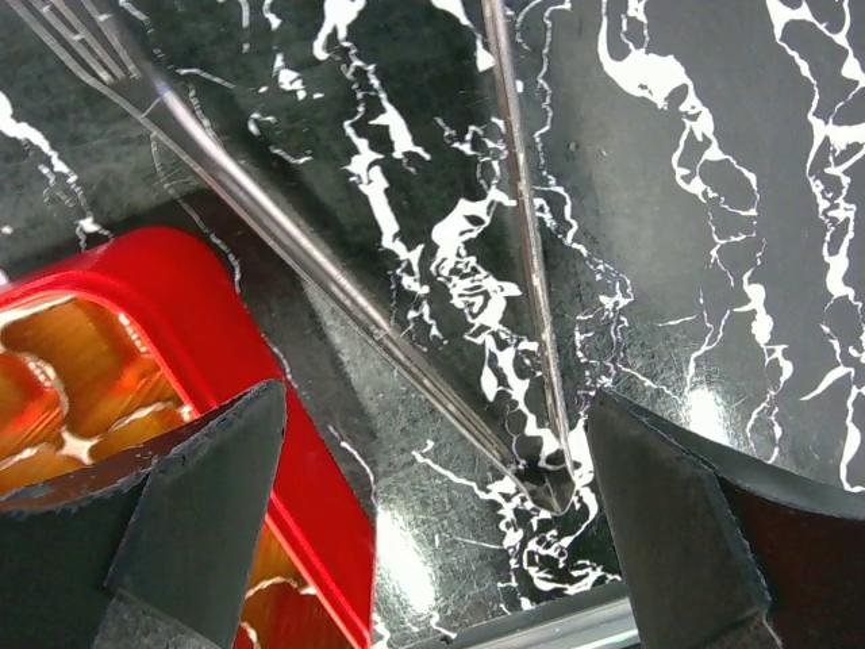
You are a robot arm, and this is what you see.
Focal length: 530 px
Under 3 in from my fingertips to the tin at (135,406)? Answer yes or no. no
